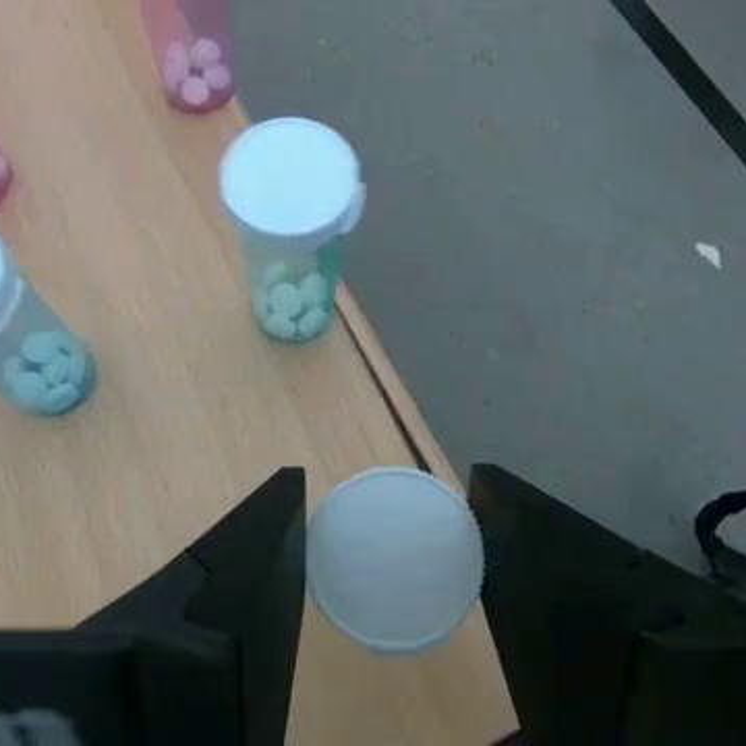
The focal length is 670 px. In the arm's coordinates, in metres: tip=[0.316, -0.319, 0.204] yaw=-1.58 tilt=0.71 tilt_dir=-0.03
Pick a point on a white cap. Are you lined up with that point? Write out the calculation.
White cap: pixel (392, 558)
Spot straight below the gripper: (384, 490)
Error right in the picture: about 0.000 m
Error up in the picture: about -0.012 m
Picture right, in the arm's axes = (cos(yaw), sin(yaw)) = (cos(-1.58), sin(-1.58)) = (-0.009, -1.000)
Picture up, in the arm's axes = (-sin(yaw), cos(yaw)) = (1.000, -0.009)
Move = error right * picture right + error up * picture up = 0.000 * (-0.009, -1.000) + (-0.012) * (1.000, -0.009) = (-0.012, 0.000) m
Target = tip + move = (0.316, -0.319) + (-0.012, 0.000) = (0.304, -0.319) m
Distance to move = sqrt((-0.012)^2 + 0.000^2) = 0.012 m
Lined up (within 0.02 m)? 0.012 < 0.02, so yes
